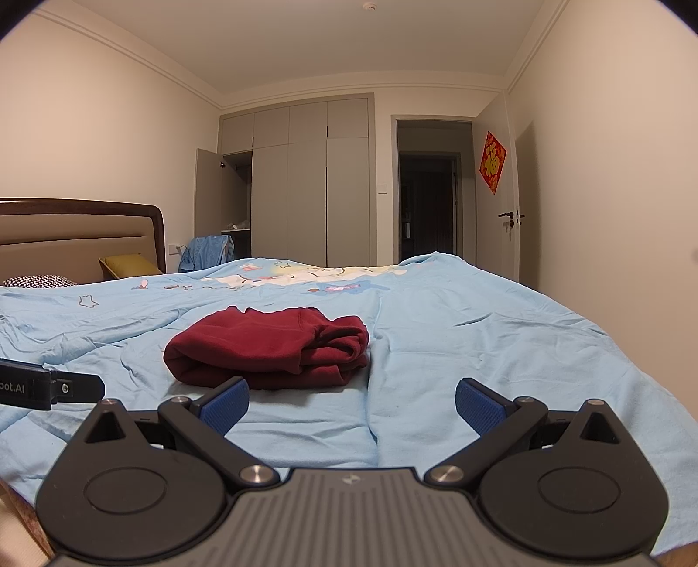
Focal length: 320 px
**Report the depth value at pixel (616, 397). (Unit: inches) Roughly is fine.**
9 in

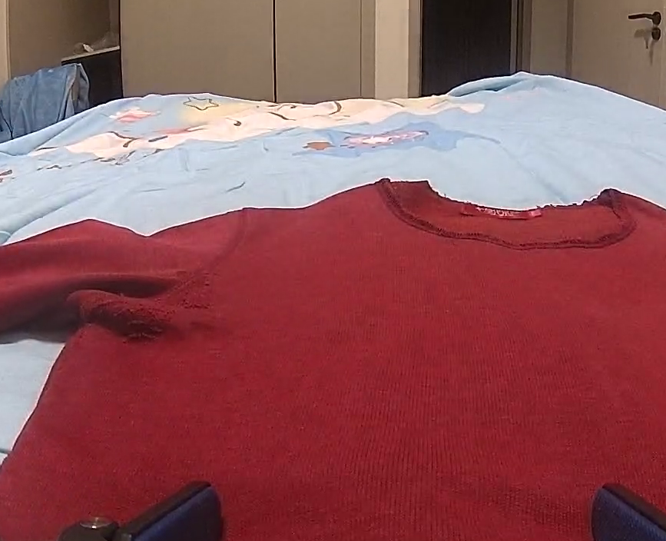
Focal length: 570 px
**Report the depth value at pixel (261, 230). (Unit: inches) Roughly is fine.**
14 in

